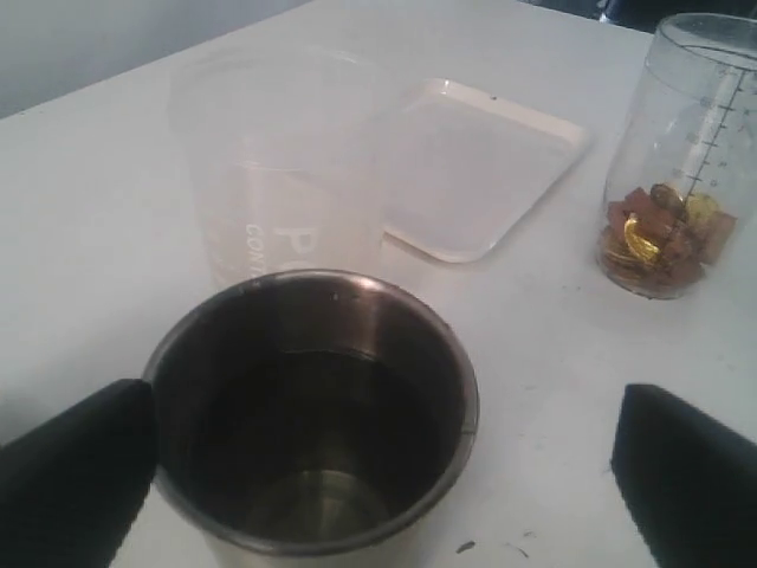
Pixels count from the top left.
**Would the gripper have to move left or right to meet the measuring cup located at (679, 188)?**
right

**What forward distance along the gripper's axis separates the fingertips from the gold coin located at (642, 249)?**
about 22.8 cm

**Distance the end effector must still advance to come level with the measuring cup located at (679, 188)?**
about 20.8 cm

**hmm, the gold coin located at (642, 249)... left of my hand or right?**
right

